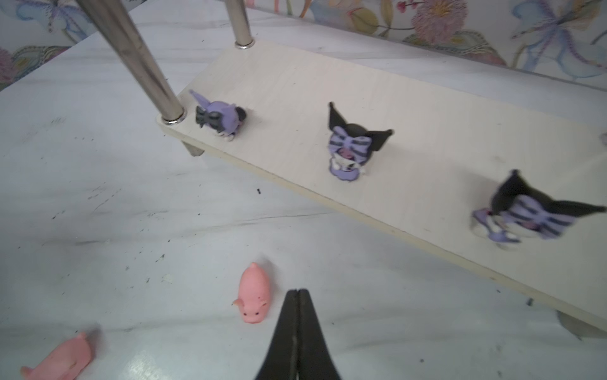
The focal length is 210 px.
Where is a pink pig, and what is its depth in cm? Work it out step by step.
Location: (254, 300)
Edges: (238, 288), (270, 298)
Size in pixels = sqrt((270 - 238)^2 + (298 - 288)^2) = 34 px
Actual size ≈ 3.2 cm
Distance from the camera = focal length * actual size / size in pixels = 210 * 3.2 / 34 = 19.8 cm
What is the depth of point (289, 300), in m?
0.084
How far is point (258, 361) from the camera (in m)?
0.198
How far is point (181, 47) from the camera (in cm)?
45.3
